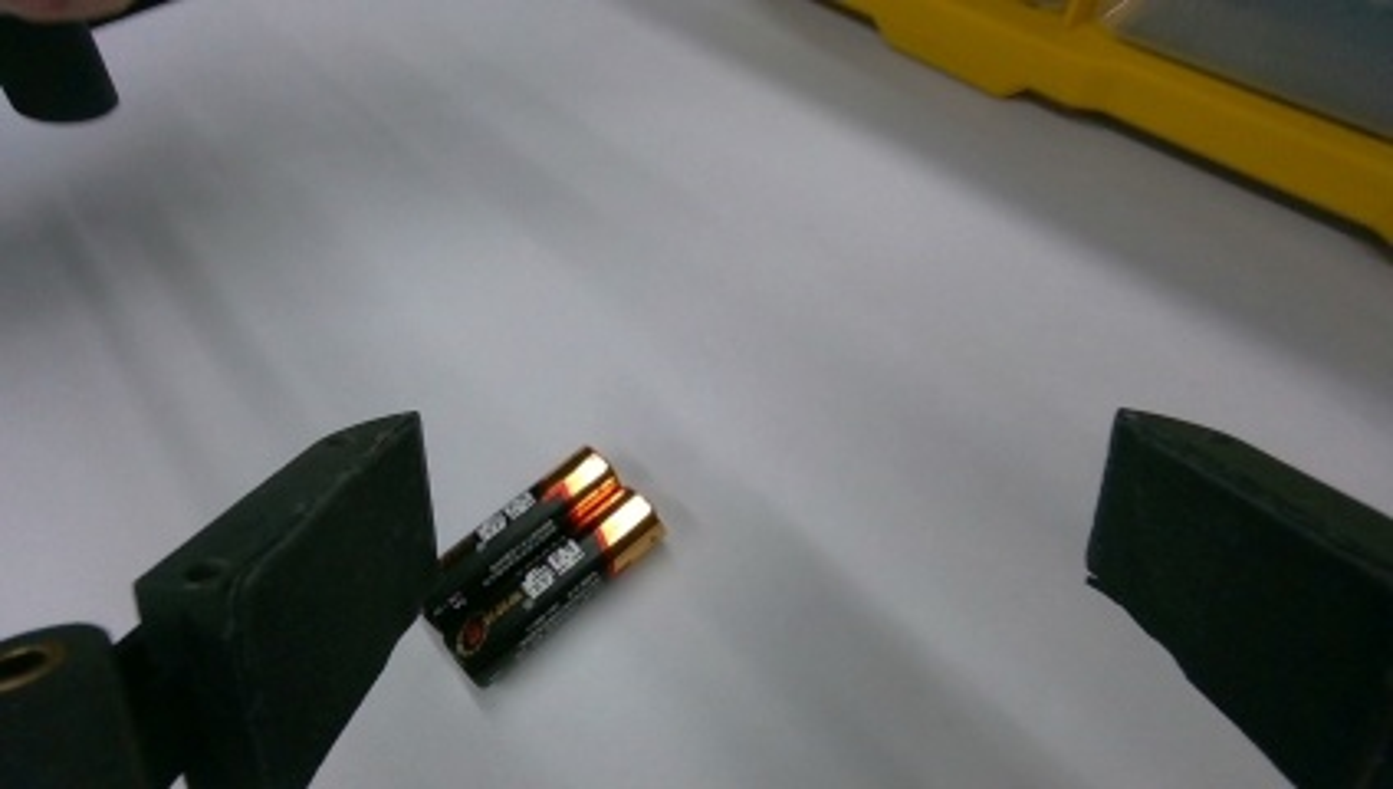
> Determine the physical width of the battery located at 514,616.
1.4 cm
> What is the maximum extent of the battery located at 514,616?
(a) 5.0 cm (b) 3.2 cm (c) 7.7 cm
(a) 5.0 cm
